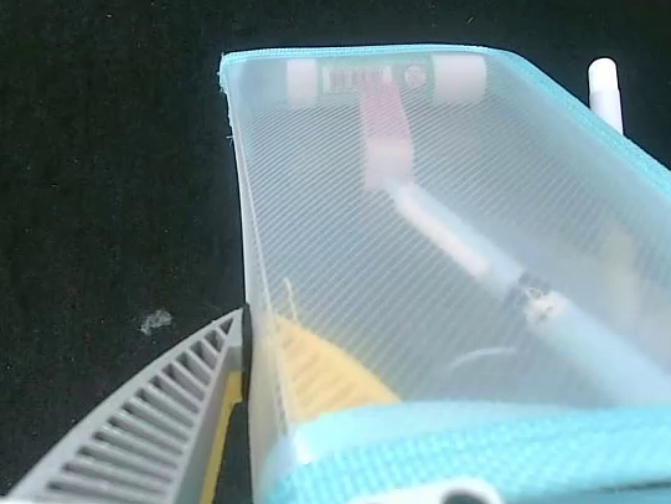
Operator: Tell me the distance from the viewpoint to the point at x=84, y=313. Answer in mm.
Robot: 227
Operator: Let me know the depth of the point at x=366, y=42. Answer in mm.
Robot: 245
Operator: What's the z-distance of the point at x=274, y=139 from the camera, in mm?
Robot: 221
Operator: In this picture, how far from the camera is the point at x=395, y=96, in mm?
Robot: 227
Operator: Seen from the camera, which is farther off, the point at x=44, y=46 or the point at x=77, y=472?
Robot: point at x=44, y=46
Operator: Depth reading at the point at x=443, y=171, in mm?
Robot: 219
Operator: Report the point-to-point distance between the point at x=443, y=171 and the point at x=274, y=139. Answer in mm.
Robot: 67
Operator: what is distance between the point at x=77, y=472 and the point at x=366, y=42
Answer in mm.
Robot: 209
